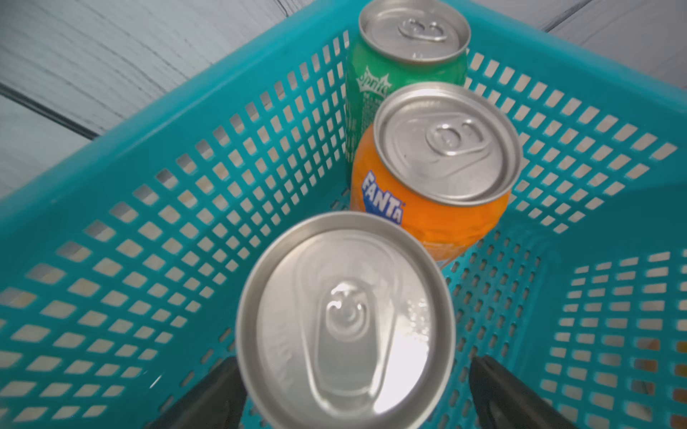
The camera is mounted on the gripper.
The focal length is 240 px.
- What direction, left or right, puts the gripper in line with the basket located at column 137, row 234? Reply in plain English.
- Hmm, left.
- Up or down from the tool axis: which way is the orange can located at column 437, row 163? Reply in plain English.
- Shift up.
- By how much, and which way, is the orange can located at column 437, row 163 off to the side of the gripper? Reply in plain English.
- Approximately 1.1 inches right.
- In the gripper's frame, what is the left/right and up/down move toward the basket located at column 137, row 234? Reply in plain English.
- Move 3.9 inches left and 1.4 inches up.
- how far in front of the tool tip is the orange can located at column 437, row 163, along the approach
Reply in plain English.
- 0.8 inches more.
